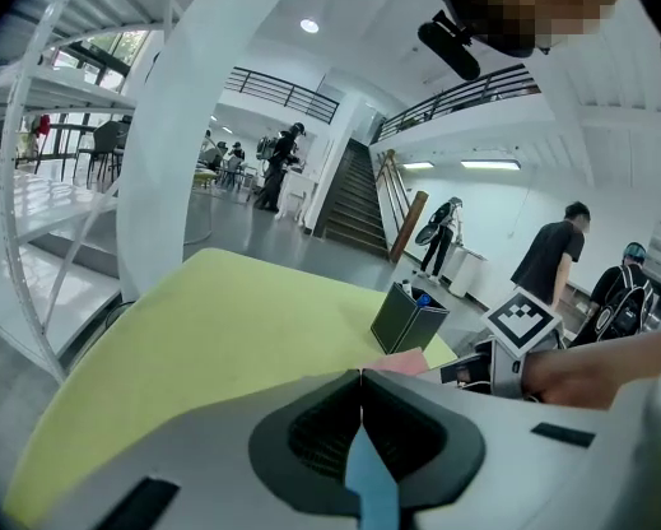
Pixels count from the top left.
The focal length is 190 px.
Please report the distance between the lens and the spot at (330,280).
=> Roughly 53cm from the viewpoint.
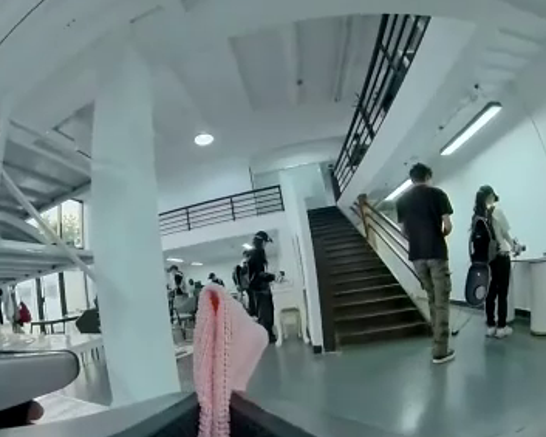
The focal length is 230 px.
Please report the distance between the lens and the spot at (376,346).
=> Roughly 240cm from the viewpoint.
